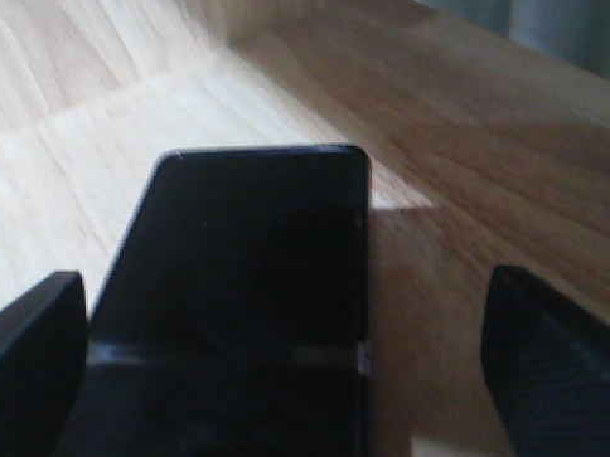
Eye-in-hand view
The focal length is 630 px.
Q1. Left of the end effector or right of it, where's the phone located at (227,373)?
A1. left

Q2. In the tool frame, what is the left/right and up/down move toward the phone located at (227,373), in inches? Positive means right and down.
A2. -0.6, 1.3

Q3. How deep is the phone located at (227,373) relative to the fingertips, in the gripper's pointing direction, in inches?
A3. 0.9

